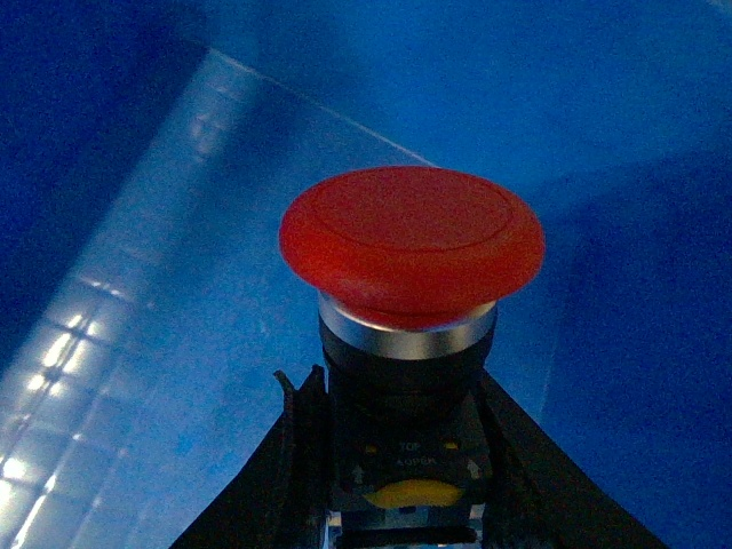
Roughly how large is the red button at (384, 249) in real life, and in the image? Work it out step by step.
True span ≈ 4.0 cm
Edge pixels: (280, 249), (544, 249)
Span in the image = 544 − 280 = 264 px
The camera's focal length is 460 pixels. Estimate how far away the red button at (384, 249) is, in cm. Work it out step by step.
Distance from the camera = focal length × true span / span in the image = 460 × 4.0 / 264 = 7.0 cm
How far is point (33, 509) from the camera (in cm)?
19.3
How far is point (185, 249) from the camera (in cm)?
24.6
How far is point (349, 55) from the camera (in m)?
0.252
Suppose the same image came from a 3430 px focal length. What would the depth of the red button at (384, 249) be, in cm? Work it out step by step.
Distance from the camera = focal length × true span / span in the image = 3430 × 4.0 / 264 = 52.0 cm
